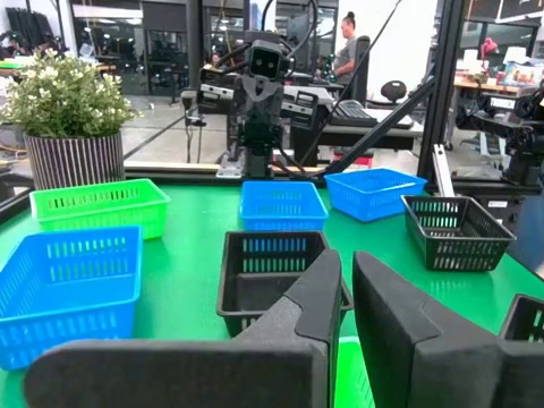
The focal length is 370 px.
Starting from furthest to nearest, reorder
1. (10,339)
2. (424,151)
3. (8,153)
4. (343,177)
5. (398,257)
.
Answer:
(8,153)
(424,151)
(343,177)
(398,257)
(10,339)

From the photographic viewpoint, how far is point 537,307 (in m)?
0.29

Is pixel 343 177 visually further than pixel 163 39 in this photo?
No

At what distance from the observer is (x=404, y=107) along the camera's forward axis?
754mm

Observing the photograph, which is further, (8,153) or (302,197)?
(8,153)

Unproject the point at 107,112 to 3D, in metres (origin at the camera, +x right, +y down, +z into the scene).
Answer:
(-0.248, -0.138, 0.585)

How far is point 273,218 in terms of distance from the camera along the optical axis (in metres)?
0.45

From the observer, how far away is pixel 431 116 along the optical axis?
2.390ft

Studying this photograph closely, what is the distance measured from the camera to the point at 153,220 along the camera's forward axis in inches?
20.20

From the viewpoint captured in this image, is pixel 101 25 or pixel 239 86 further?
pixel 101 25

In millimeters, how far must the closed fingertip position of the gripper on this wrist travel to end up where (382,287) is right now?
30

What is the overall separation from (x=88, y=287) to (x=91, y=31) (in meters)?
4.18

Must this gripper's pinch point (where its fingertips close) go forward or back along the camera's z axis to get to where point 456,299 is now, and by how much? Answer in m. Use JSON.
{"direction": "forward", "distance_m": 0.282}

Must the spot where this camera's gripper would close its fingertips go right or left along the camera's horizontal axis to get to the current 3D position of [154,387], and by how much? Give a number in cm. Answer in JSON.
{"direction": "left", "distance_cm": 3.3}

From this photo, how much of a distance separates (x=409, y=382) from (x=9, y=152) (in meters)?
4.18

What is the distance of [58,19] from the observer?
356.9 cm

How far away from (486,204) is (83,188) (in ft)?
2.61

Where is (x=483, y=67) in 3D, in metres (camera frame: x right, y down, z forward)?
(2.077, -1.347, 3.396)

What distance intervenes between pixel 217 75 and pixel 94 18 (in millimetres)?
3951

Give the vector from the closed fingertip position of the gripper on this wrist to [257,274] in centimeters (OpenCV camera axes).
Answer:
(-3.7, 6.1, 31.7)

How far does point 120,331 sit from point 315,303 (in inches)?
11.39

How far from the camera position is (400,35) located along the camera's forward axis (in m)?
3.62

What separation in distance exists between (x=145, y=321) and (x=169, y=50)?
413.7 cm

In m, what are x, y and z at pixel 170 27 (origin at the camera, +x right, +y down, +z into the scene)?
(-1.050, -1.846, 3.967)

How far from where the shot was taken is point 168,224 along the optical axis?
22.48 inches

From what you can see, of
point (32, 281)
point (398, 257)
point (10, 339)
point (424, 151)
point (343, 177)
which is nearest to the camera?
point (10, 339)

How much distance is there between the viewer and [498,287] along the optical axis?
1.349 feet
